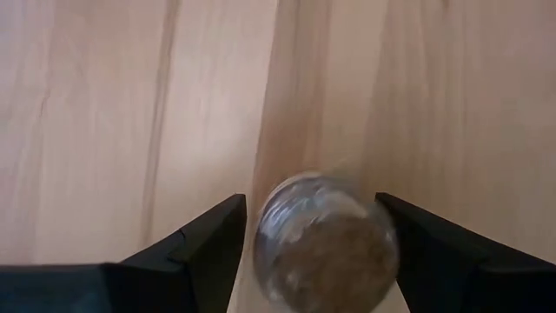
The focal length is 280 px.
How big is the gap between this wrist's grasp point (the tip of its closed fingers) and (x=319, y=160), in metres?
0.025

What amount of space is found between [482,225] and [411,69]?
0.257 ft

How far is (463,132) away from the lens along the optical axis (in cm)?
12.5

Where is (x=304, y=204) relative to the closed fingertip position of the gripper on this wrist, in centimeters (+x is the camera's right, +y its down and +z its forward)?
(-0.3, -0.7, -3.2)

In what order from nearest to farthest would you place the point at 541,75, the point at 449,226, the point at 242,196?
the point at 449,226, the point at 242,196, the point at 541,75

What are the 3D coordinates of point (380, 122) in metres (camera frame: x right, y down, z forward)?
(0.044, -0.016, 0.124)

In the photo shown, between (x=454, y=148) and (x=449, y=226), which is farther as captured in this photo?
(x=454, y=148)

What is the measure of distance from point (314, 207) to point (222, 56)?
0.081m

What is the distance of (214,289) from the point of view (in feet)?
0.246

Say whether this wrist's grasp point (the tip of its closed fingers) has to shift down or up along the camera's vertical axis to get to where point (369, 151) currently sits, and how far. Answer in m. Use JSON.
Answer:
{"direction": "up", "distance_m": 0.022}

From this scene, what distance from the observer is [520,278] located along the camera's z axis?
0.046 meters

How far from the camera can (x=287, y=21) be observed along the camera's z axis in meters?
0.121

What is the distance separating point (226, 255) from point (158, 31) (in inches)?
3.89

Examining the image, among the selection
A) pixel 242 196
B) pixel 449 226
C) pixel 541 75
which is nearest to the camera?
pixel 449 226

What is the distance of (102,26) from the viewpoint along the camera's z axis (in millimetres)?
121

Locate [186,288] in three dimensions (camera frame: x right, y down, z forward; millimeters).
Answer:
(-20, 27, 59)

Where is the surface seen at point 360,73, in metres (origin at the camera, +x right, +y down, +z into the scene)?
(0.035, -0.038, 0.123)

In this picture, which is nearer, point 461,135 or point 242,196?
point 242,196

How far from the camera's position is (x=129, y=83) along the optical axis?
0.122 metres

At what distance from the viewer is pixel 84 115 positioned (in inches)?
4.84

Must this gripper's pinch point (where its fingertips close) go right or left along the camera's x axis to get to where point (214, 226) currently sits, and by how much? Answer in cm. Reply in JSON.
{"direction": "left", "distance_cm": 2.8}

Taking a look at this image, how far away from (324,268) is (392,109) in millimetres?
82

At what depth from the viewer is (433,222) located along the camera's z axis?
0.077m

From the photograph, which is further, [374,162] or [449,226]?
[374,162]

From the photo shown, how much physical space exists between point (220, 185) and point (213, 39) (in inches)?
2.51

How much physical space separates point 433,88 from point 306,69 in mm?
57

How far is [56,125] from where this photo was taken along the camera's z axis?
123mm
